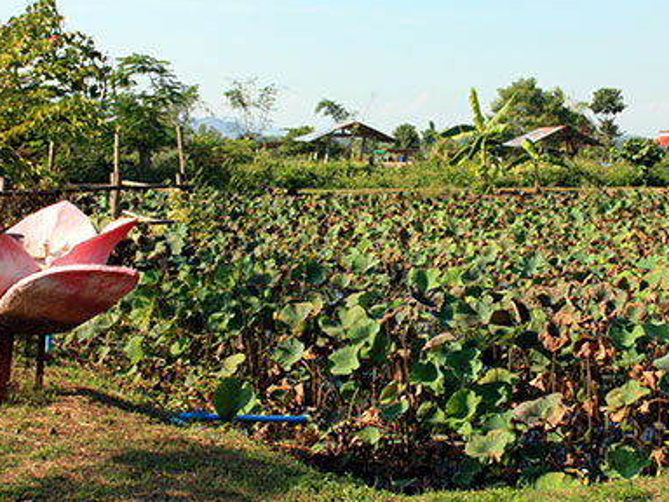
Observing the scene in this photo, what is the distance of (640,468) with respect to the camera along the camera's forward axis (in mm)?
3747

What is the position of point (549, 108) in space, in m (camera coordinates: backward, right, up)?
(-56.93, 14.18, 9.37)

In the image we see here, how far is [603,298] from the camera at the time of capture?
4633 mm

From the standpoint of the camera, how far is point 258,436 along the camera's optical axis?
4.46 metres

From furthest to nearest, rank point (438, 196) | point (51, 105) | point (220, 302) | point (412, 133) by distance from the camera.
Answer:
1. point (412, 133)
2. point (438, 196)
3. point (51, 105)
4. point (220, 302)

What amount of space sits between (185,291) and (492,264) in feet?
8.20

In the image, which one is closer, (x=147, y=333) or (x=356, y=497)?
(x=356, y=497)

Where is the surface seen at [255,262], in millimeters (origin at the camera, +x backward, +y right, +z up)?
(-5789, -506, -72)

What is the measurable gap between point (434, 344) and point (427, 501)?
0.90m

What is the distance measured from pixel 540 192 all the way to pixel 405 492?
19.8 m

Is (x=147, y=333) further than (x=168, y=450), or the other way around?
(x=147, y=333)

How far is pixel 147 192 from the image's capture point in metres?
13.7

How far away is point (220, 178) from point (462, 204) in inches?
418

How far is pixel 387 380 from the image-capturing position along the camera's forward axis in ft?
14.8

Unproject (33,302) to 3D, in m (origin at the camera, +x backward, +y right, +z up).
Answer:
(-3.46, -1.13, -0.19)

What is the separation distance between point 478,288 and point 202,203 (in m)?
7.05

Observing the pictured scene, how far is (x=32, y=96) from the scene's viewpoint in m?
7.78

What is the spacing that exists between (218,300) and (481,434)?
176cm

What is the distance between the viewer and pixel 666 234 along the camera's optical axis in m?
10.5

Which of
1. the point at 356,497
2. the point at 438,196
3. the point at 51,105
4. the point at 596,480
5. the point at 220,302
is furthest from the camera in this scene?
the point at 438,196

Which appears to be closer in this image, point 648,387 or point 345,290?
point 648,387

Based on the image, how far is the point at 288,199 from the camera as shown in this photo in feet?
47.3

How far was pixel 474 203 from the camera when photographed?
53.7ft
